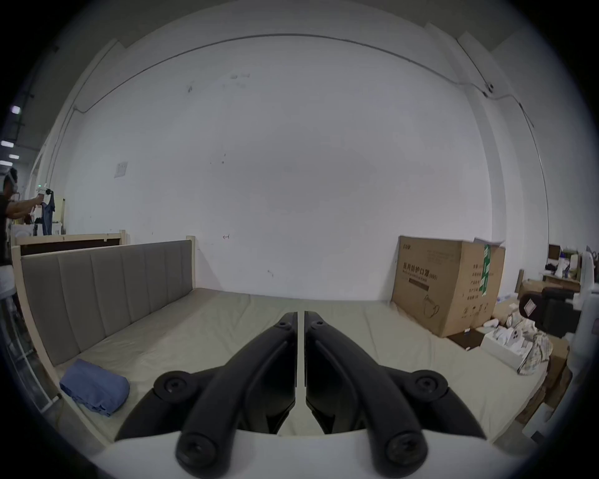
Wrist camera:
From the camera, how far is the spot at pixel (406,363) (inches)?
19.2 in.

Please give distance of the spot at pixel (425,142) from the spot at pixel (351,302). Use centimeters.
150.3 cm.

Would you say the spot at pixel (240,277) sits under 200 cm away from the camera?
Yep.

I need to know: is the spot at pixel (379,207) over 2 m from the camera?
Nope.

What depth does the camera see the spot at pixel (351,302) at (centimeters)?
116.7 cm.

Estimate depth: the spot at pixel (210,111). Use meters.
1.109 m.

